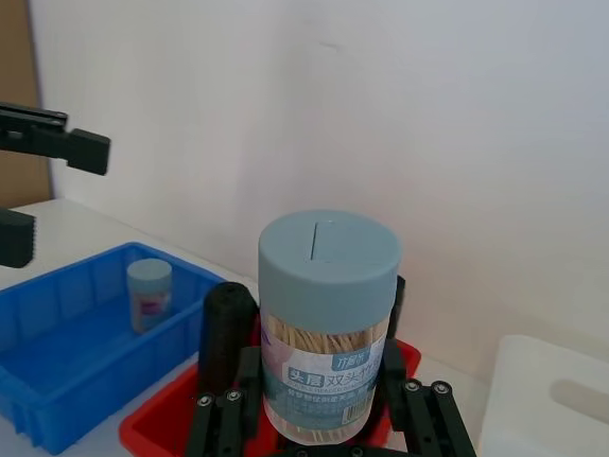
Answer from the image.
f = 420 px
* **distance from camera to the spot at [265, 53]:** 515 millimeters
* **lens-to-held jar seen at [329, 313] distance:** 120 millimeters
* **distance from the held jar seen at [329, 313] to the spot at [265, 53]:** 465 millimeters
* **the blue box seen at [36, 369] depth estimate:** 432 millimeters
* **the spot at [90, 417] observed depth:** 367 millimeters
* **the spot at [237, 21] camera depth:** 521 millimeters
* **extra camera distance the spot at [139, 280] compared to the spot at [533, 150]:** 67 millimeters
